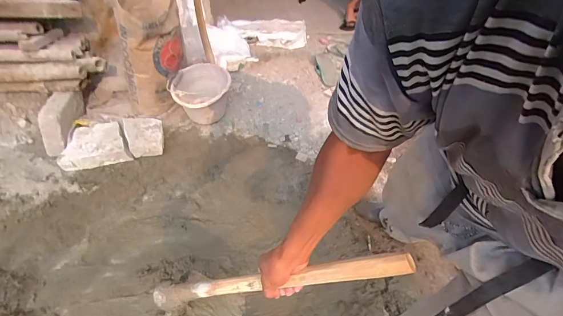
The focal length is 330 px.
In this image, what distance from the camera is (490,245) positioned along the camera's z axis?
50.3 centimetres

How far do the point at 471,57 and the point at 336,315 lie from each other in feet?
3.415

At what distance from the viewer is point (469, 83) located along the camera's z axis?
22.8 centimetres

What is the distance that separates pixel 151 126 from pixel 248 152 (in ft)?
1.443

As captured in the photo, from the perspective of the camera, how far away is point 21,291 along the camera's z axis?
3.315 feet

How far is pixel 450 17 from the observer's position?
0.663 ft

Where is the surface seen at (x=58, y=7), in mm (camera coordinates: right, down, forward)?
(-823, -555, 1210)

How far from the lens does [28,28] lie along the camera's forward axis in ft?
4.160

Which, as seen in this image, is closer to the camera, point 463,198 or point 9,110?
point 463,198

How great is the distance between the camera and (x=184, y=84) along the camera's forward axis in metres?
1.519

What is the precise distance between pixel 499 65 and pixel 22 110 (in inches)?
74.45

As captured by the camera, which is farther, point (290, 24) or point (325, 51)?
point (290, 24)

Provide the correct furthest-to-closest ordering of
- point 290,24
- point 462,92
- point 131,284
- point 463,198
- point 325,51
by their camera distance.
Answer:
point 290,24, point 325,51, point 131,284, point 463,198, point 462,92

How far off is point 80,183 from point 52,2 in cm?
67.3

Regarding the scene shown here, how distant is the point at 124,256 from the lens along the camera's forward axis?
1170 mm

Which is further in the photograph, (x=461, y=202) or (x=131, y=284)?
(x=131, y=284)

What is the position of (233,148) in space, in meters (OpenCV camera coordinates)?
(-0.220, -0.044, 1.515)

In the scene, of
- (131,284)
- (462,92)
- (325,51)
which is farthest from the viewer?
(325,51)

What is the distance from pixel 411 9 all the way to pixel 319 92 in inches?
63.27

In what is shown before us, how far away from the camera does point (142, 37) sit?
4.221ft

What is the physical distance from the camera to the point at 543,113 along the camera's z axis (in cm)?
20.2

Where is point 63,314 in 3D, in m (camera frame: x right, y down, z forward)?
(-0.668, 0.480, 1.004)

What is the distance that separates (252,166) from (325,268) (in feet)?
3.136
